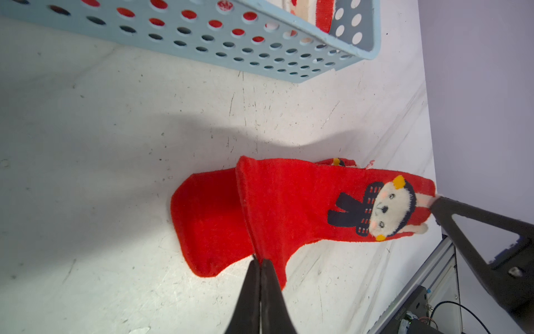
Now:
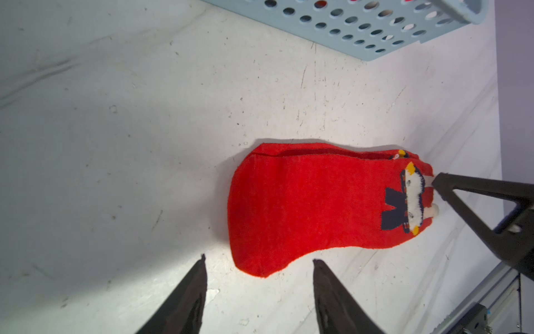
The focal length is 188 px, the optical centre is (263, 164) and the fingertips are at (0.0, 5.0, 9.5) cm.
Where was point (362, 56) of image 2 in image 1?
[292, 80]
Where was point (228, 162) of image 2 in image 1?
[152, 198]
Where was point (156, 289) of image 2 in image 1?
out of view
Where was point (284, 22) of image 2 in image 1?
[202, 56]
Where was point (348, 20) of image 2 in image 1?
[261, 55]
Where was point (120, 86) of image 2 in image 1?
[12, 137]
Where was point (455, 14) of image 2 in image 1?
[349, 53]
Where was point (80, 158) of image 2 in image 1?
out of view
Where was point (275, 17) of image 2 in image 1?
[191, 53]
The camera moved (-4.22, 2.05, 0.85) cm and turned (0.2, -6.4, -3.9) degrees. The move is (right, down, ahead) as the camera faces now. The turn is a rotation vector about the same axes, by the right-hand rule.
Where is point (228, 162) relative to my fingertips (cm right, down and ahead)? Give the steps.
Same point in image 1: (152, 198)
Lens distortion: small
With the camera's turn undone = (152, 198) rotated by (-0.2, 6.4, 3.9) degrees = (177, 190)
Shift in x = 177 - 228 = -51 px
Pixels from centre = 177 - 263 = -86 px
Depth = (focal length * move right - pixels from centre * move ahead) / shift = (188 * (-4.22) - (-86) * 0.85) / (-51) = (-793.36 - (-73.1)) / (-51) = -720.26 / (-51) = 14.1 cm
Right of the camera = (x - centre x) * depth / focal length = (228 - 263) * 14.1 / 188 = -2.6 cm
Down from the camera = (y - centre y) * depth / focal length = (162 - 164) * 14.1 / 188 = -0.1 cm
Offset = (right, down, depth) - fingertips = (-2.6, -0.1, 14.1) - (0.0, 5.0, 9.5) = (-2.6, -5.1, 4.6) cm
Would closing now pinch that exact spot? no
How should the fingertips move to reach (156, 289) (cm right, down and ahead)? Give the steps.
Same point in image 1: out of view, so can't triangulate
Depth by eye ≈ 11.8 cm
Right of the camera ≈ -6.7 cm
Down from the camera ≈ 7.4 cm
Offset = (right, down, depth) - fingertips = (-6.7, 7.4, 11.8) - (0.0, 5.0, 9.5) = (-6.7, 2.4, 2.3) cm
Would closing now pinch that exact spot? no
